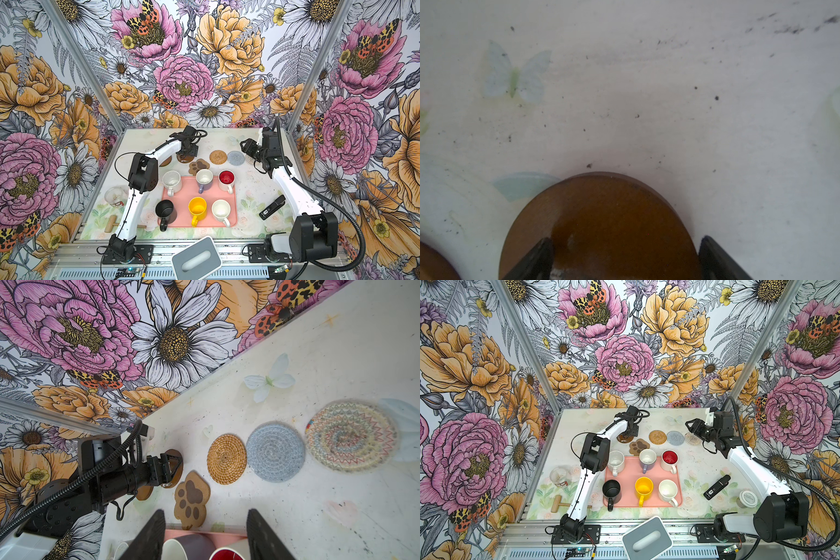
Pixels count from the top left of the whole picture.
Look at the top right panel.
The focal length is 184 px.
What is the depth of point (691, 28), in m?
0.10
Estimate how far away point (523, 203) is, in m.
0.11
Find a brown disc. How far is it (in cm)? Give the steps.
Pixel: (598, 213)
Edges: (504, 243), (692, 243)
Size in pixels = 692 - 504 = 188 px
Actual size: about 9.8 cm
Distance = focal length * actual size / size in pixels = 184 * 9.8 / 188 = 9.6 cm
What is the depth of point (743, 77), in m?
0.10
